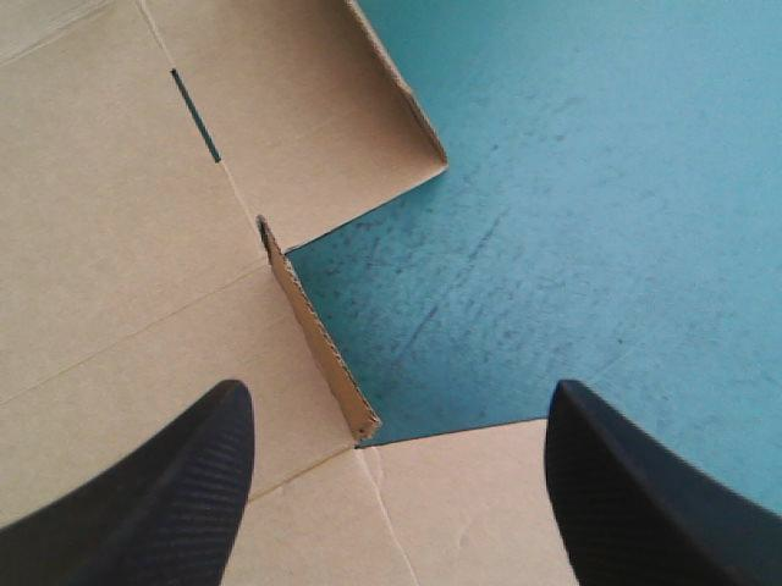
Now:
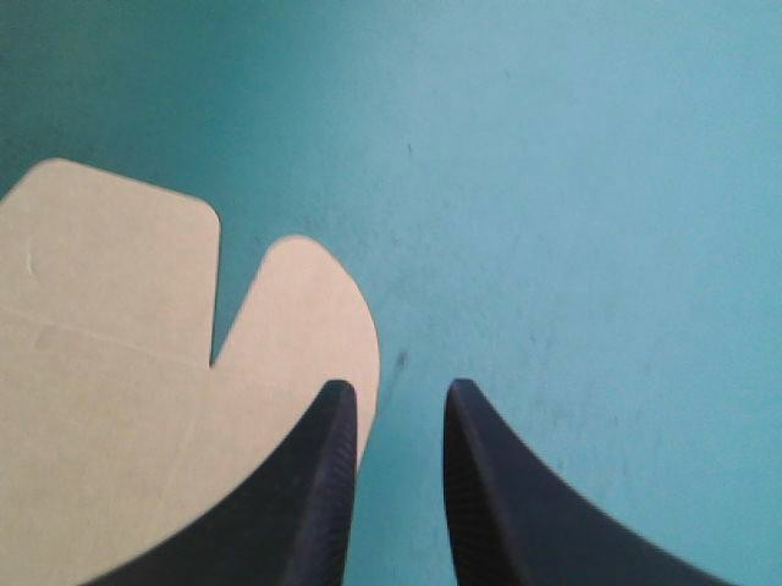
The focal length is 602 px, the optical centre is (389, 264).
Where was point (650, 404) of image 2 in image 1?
out of view
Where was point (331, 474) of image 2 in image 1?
on the gripper
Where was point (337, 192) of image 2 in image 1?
[739, 297]
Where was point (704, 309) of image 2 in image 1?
out of view
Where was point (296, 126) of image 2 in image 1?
[692, 193]
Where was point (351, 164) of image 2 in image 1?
[763, 260]
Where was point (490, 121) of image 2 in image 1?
out of view
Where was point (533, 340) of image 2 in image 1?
out of view
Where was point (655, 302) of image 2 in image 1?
out of view
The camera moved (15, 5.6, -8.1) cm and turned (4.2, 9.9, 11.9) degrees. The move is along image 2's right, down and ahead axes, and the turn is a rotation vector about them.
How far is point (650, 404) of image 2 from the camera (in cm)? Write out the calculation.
In image 1: out of view, so can't triangulate
Estimated depth ≈ 37.0 cm
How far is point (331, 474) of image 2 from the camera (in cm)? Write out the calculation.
In image 1: it moves with the camera, so can't triangulate
Estimated depth ≈ 8.7 cm
